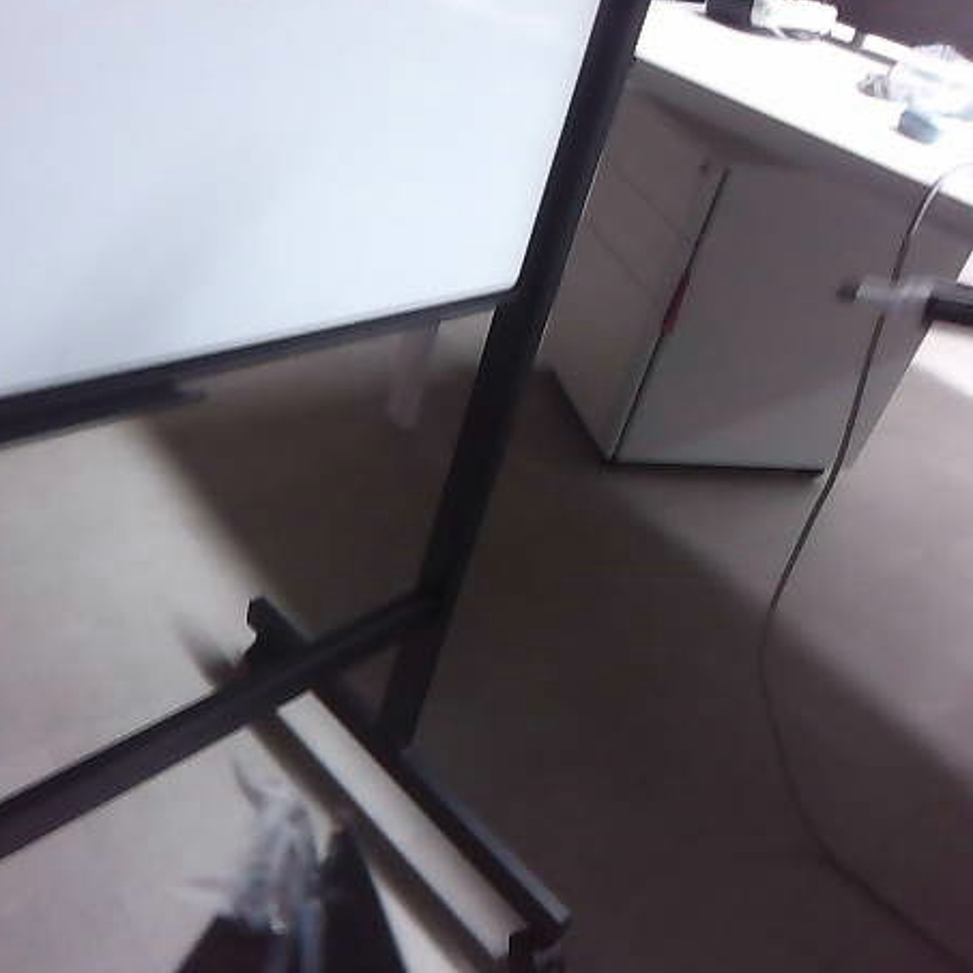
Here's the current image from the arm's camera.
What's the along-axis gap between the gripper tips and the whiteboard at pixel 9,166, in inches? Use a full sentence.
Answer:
The gripper's remaining advance to be level with the whiteboard at pixel 9,166 is 15.0 in.
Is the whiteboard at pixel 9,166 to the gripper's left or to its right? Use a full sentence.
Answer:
To bring the tool in line with the whiteboard at pixel 9,166, nudge it left.
